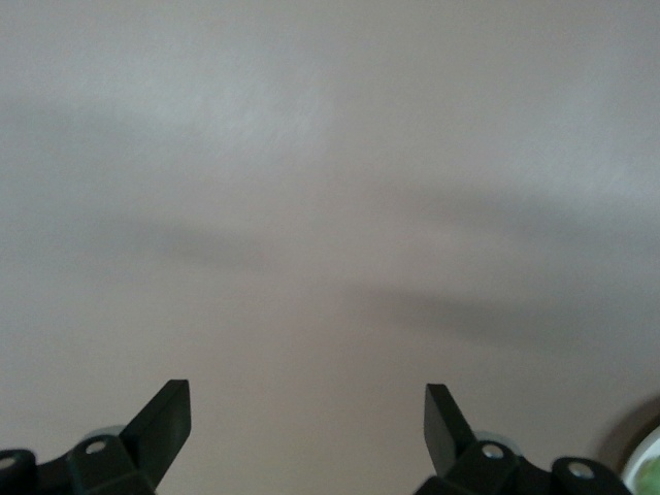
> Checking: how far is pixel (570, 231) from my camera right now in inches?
~13.1 in
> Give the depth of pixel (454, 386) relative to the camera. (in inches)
~14.8 in
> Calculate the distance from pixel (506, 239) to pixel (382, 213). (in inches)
~4.3 in
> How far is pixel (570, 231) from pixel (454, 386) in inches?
~6.8 in
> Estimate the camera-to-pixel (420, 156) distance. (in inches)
~13.0 in
